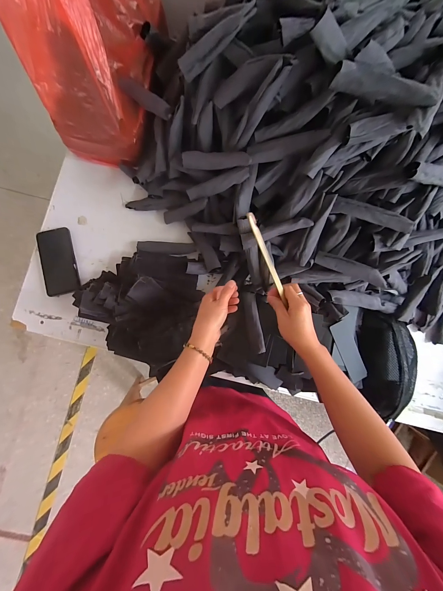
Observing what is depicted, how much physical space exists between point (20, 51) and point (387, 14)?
59.9cm

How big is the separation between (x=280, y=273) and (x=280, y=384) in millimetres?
281

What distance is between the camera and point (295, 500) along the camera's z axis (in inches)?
9.04

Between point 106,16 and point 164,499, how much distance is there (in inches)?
31.60

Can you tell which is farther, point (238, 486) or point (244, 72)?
point (244, 72)

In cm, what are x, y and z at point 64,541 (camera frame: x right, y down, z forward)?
(-14.3, 22.5, 21.8)

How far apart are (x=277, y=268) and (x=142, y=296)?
1.028ft

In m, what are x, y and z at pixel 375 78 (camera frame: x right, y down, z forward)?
(0.224, -0.315, 0.346)

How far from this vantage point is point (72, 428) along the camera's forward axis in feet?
4.31

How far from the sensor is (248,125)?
0.44 m

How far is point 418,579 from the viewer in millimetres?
184

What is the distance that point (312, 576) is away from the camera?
17.5cm

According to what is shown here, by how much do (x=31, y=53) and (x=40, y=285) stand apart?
0.45 m

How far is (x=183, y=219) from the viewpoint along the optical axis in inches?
23.84

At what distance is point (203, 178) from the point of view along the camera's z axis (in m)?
0.54

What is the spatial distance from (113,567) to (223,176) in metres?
0.56

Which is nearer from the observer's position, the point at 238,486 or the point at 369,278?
the point at 238,486

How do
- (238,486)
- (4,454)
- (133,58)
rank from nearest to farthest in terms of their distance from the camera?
(238,486) → (133,58) → (4,454)

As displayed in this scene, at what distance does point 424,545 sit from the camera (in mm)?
221

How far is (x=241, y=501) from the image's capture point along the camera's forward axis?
8.87 inches

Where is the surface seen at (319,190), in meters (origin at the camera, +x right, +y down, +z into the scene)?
(0.193, -0.206, 0.470)

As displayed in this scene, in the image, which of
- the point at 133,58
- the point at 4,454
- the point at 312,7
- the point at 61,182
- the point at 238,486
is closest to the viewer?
the point at 238,486

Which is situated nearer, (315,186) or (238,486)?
(238,486)
